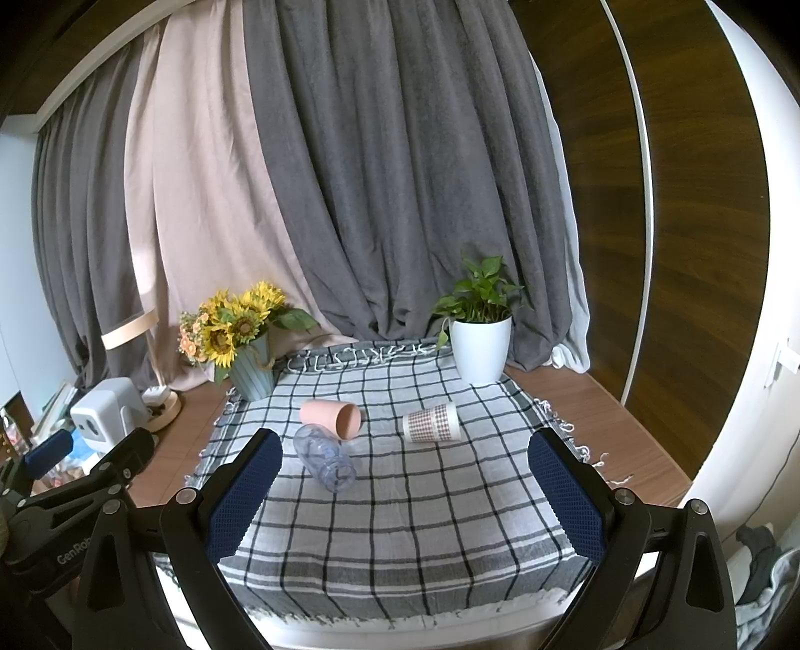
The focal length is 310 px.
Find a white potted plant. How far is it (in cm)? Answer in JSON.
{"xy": [480, 345], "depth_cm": 62.8}
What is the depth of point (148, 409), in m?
0.577
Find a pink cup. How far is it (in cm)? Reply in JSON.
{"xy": [331, 418], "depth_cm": 52.9}
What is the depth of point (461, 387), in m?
0.680
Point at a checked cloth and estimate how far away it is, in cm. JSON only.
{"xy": [400, 540], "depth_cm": 35.1}
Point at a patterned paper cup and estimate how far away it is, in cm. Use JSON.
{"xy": [431, 423], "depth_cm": 50.2}
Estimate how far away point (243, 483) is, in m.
0.077
